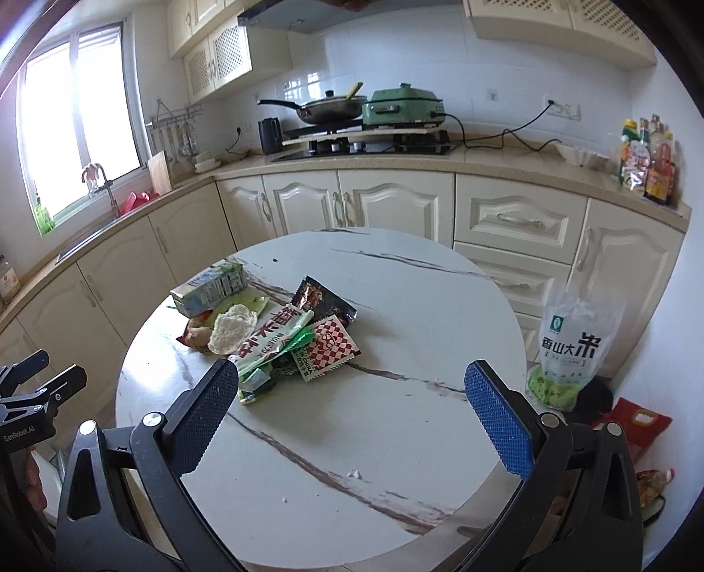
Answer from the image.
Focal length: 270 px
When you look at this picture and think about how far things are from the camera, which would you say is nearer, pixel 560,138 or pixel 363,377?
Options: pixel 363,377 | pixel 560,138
pixel 363,377
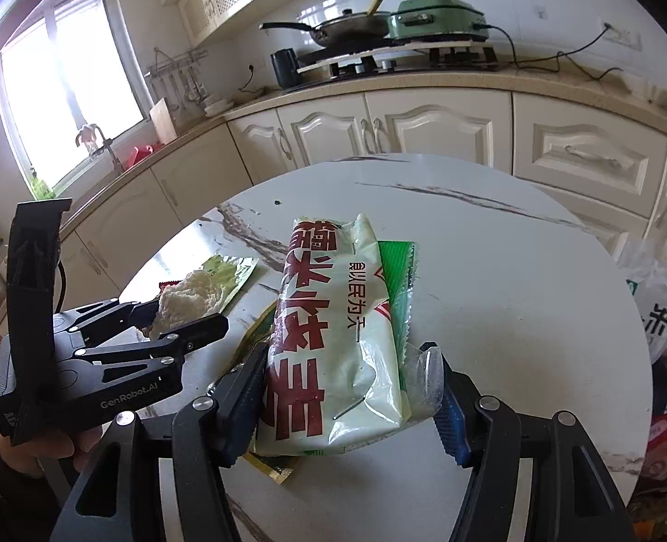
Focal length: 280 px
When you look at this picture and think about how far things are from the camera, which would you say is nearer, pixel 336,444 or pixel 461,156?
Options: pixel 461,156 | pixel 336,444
pixel 336,444
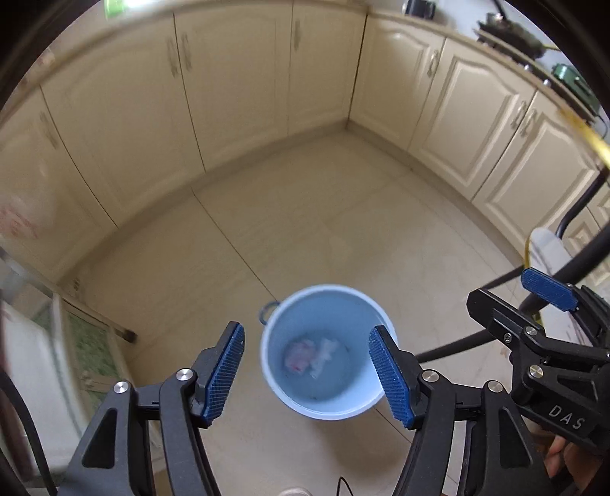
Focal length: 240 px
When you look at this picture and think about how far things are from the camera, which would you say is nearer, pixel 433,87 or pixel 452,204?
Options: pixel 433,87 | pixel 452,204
pixel 433,87
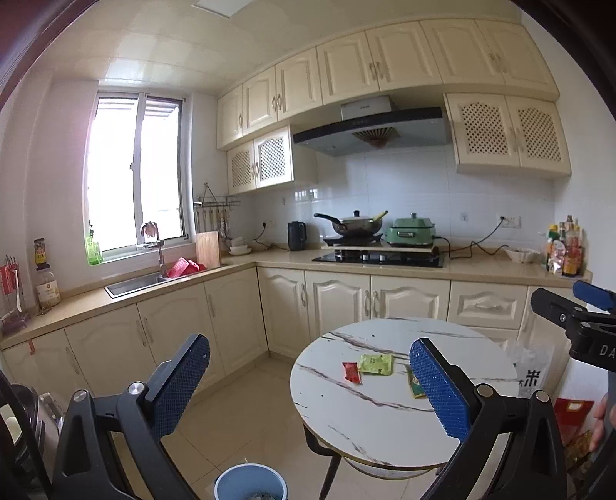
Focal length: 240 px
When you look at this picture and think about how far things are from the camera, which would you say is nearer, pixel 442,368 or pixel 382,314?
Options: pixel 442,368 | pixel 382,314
pixel 442,368
